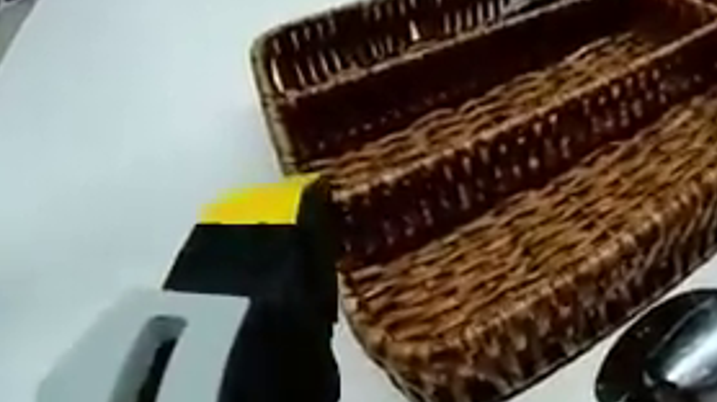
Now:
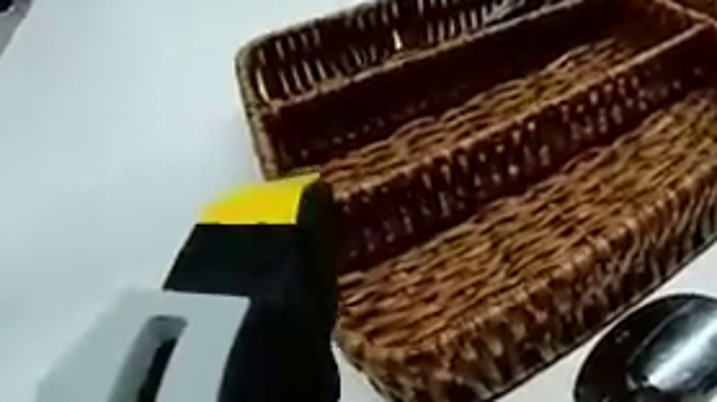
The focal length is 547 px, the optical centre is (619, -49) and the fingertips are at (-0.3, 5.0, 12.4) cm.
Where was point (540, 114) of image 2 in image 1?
[562, 107]
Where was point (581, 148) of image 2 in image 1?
[602, 141]
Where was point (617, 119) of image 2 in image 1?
[638, 113]
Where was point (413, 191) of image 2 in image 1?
[433, 184]
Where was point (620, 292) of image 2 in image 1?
[642, 287]
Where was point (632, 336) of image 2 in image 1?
[653, 331]
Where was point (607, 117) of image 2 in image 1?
[628, 110]
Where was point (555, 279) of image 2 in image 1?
[581, 274]
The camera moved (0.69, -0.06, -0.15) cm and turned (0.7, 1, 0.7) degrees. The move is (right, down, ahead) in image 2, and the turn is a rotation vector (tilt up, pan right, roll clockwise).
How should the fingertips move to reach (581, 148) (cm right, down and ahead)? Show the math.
Match in image 1: (602, 141)
Lens distortion: small
Without the rotation = (602, 141) rotated by (-0.7, -1, -0.7) degrees = (595, 149)
Shift in x = 595 - 581 = 14 px
Pixels from centre = 595 - 619 = -24 px
Depth = (focal length · move right - pixels from centre · move ahead) / shift = (547 · 0.69 - (-24) · (-0.15)) / 14 = (377.43 - 3.6) / 14 = 373.83 / 14 = 26.7 cm
Right of the camera ≈ -2.0 cm
Down from the camera ≈ 10.1 cm
Offset = (right, down, depth) - fingertips = (-2.0, 10.1, 26.7) - (-0.3, 5.0, 12.4) = (-1.7, 5.1, 14.3) cm
Between the fingers? no
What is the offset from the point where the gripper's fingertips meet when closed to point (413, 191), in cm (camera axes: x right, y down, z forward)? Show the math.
Match in image 1: (433, 184)
Lens distortion: too large to triangulate
Estimated depth ≈ 20.3 cm
Right of the camera ≈ -8.7 cm
Down from the camera ≈ 10.2 cm
Offset = (right, down, depth) - fingertips = (-8.7, 10.2, 20.3) - (-0.3, 5.0, 12.4) = (-8.4, 5.2, 7.9) cm
Between the fingers? no
